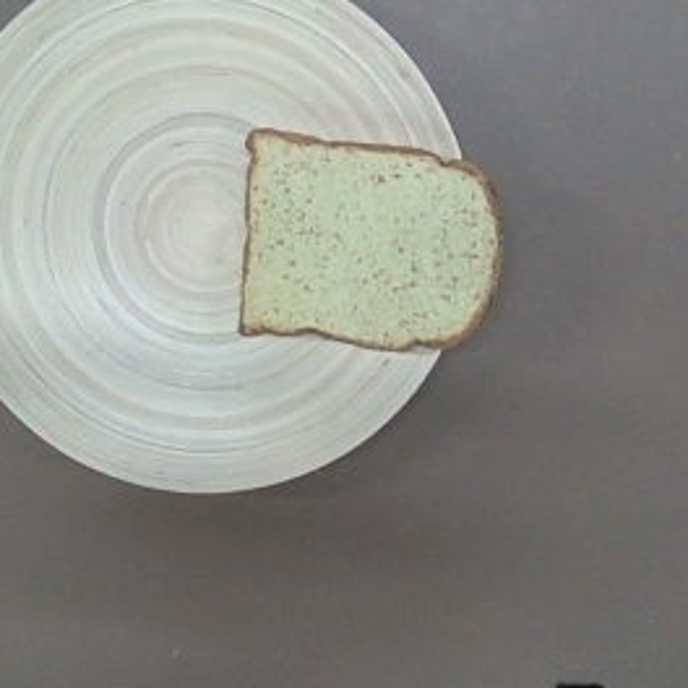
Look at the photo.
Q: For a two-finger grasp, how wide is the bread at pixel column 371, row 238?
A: 13.9 centimeters
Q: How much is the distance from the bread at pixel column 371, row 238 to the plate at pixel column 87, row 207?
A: 16.6 centimeters
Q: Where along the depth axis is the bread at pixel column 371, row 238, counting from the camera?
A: 54.4 centimeters
